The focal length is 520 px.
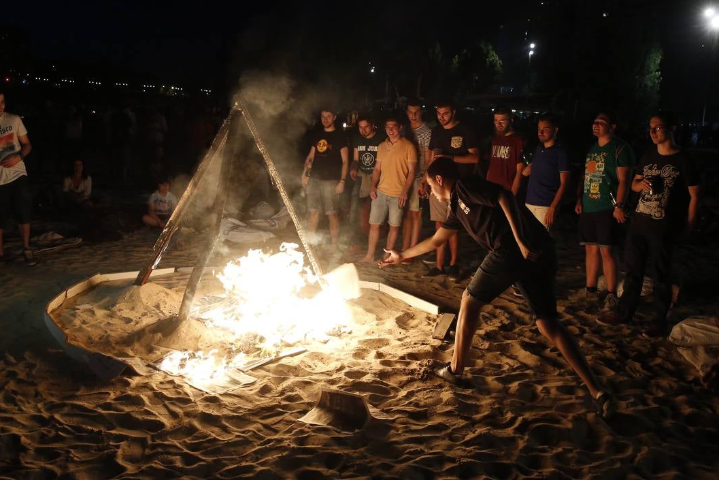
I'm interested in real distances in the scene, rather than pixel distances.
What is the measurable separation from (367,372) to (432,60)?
171 ft

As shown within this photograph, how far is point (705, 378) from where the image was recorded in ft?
7.53

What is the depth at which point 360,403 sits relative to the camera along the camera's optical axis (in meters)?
3.65

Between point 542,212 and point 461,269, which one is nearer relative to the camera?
point 542,212

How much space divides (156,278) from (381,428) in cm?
421

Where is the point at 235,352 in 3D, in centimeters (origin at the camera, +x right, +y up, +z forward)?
(-112, -101, 477)

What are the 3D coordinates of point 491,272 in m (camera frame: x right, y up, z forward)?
(0.99, -0.24, 3.97)

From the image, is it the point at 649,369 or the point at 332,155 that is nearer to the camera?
the point at 649,369

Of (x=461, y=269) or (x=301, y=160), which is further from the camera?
(x=301, y=160)

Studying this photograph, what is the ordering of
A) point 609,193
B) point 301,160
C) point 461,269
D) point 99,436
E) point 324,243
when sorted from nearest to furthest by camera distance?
1. point 99,436
2. point 609,193
3. point 461,269
4. point 324,243
5. point 301,160

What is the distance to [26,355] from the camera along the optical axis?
447 centimetres

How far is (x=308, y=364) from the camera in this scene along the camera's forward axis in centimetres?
455

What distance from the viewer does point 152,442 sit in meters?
3.38

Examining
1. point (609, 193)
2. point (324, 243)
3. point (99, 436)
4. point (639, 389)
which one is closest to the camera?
point (99, 436)

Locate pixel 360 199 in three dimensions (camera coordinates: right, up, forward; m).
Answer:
(0.02, 0.69, 8.73)

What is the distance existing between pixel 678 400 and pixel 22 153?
7.72 meters

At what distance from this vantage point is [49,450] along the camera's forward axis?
3.24 meters

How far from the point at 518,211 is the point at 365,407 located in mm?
1769

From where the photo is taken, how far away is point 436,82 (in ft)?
168

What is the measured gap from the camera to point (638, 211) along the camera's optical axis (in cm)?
521

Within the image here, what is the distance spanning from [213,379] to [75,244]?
17.3 ft

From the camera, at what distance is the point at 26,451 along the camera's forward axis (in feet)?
10.6

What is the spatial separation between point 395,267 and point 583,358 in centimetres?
375
